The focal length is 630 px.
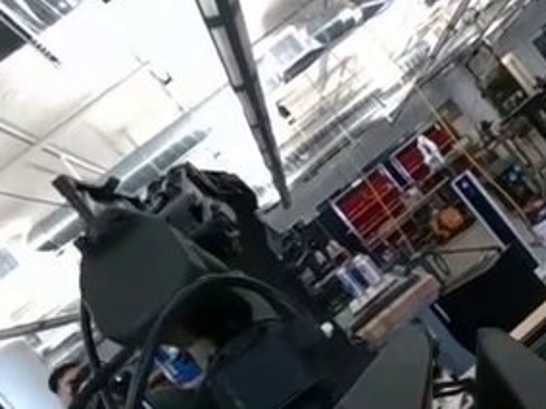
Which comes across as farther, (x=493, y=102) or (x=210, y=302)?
(x=493, y=102)

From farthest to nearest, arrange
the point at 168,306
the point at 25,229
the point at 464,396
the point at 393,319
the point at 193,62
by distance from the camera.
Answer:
1. the point at 25,229
2. the point at 193,62
3. the point at 393,319
4. the point at 464,396
5. the point at 168,306

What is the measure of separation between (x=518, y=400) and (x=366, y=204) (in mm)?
4535

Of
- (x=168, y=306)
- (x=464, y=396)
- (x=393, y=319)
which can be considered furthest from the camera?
(x=393, y=319)

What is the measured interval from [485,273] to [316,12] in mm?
2509

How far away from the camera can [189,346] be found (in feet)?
1.159

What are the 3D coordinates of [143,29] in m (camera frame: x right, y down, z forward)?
(-0.689, -0.964, 3.750)

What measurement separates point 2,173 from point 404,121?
267.2 centimetres

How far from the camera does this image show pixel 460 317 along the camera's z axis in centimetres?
268.5

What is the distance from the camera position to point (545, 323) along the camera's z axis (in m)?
0.781

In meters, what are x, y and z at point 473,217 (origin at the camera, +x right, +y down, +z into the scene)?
(1.453, 0.091, 4.369)

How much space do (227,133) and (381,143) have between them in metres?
1.128

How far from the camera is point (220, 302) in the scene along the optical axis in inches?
14.02

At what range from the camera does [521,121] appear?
4.359 meters

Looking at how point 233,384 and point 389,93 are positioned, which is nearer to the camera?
point 233,384

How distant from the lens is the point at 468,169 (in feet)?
14.507

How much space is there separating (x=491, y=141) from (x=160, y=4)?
238.8 cm

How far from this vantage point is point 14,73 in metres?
3.573

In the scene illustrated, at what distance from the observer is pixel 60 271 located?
4721mm

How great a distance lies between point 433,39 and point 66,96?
2.474m

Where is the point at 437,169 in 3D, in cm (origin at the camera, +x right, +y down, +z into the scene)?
(121.0, -26.0, 450.3)

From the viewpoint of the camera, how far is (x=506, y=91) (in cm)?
441.3

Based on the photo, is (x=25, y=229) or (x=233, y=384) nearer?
(x=233, y=384)
